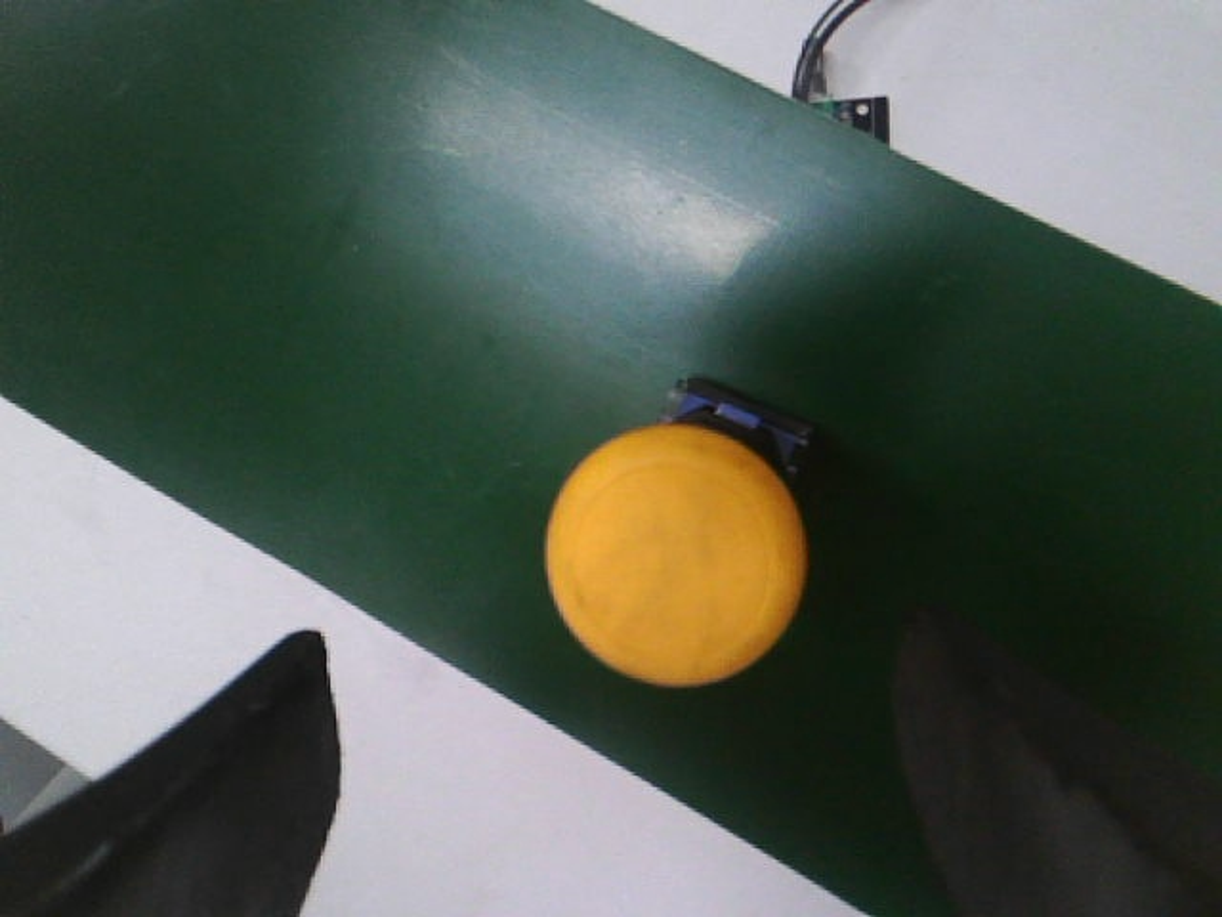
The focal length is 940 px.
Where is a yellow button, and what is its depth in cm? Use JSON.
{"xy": [676, 539], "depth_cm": 12.5}
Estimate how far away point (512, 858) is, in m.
0.31
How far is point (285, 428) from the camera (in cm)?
22.8
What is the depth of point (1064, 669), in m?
0.20
